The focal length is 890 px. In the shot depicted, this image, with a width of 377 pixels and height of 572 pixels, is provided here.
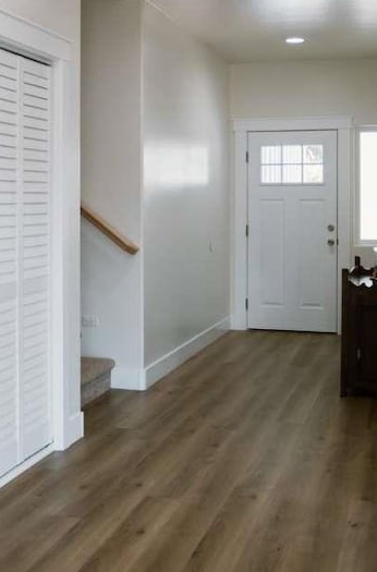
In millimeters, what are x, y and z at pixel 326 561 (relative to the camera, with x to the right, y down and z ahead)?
(472, 944, 3217)

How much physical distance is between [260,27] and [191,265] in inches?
74.0

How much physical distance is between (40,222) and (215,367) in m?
2.71

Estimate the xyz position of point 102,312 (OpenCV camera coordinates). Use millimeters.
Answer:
(-554, 168, 5789)

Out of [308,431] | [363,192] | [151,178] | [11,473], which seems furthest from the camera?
[363,192]

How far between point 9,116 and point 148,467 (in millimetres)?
1741

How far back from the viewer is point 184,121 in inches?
262

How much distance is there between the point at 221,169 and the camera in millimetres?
7934

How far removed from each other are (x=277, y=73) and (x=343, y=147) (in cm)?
92

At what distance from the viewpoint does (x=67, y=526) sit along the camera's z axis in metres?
3.48

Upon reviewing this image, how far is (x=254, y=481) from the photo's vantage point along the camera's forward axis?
13.4ft

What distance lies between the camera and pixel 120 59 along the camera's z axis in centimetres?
564

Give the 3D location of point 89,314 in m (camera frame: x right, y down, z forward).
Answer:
(-0.64, 0.18, 5.82)

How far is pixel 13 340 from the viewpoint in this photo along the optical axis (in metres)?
3.94

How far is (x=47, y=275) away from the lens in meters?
4.30

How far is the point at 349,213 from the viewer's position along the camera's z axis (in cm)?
796

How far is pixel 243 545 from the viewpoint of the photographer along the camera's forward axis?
11.0 ft

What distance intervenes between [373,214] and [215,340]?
180 cm

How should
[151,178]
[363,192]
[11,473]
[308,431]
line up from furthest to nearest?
1. [363,192]
2. [151,178]
3. [308,431]
4. [11,473]

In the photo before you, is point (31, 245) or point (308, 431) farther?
point (308, 431)

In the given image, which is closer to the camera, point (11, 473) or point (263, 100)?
point (11, 473)

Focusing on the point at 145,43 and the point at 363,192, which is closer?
the point at 145,43

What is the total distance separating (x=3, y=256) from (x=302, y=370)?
126 inches
